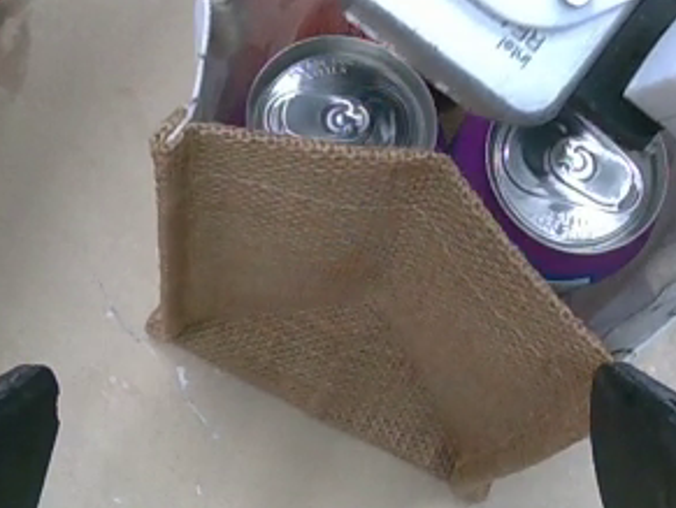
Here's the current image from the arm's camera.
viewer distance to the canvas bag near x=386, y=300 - 0.270 meters
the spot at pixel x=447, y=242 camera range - 0.222 meters
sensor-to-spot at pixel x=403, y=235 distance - 0.232 meters
